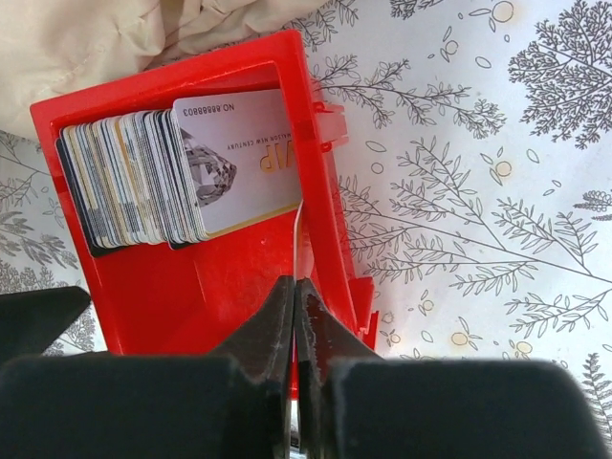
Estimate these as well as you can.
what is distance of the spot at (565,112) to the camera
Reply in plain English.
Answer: From the lens, the spot at (565,112) is about 19.6 centimeters away.
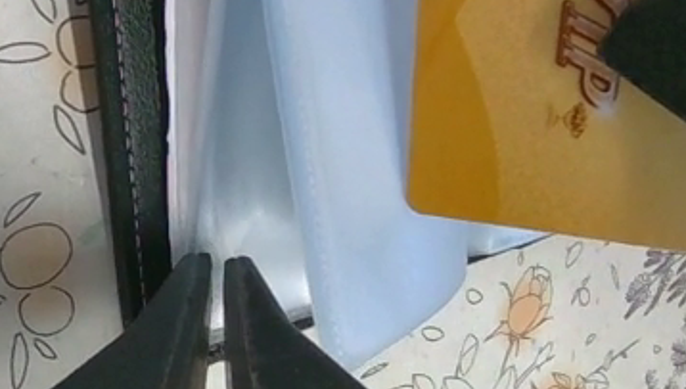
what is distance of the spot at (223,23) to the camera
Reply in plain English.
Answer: From the lens, the spot at (223,23) is about 14.2 centimeters away.
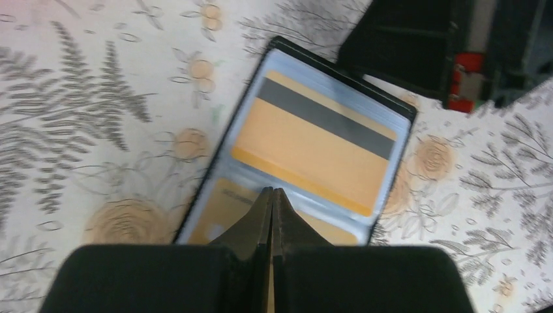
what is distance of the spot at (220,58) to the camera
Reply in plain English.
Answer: From the lens, the spot at (220,58) is about 16.3 centimeters away.
